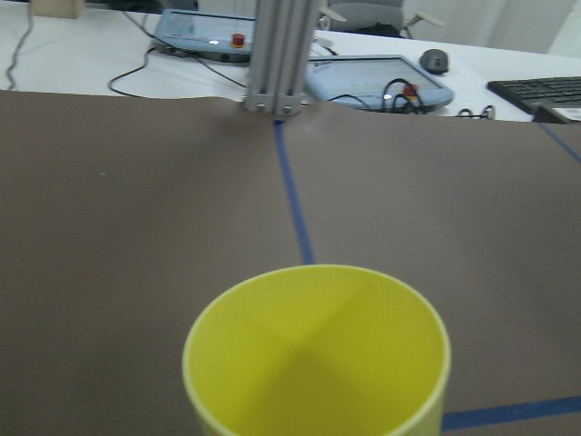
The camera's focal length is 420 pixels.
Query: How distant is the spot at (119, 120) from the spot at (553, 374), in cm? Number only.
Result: 45.2
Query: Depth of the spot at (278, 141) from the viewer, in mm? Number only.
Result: 467
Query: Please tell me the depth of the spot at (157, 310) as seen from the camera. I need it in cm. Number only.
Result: 27.8
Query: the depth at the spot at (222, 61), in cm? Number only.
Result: 81.6
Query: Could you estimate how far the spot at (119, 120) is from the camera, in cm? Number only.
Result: 45.1
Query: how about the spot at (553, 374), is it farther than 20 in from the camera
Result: no
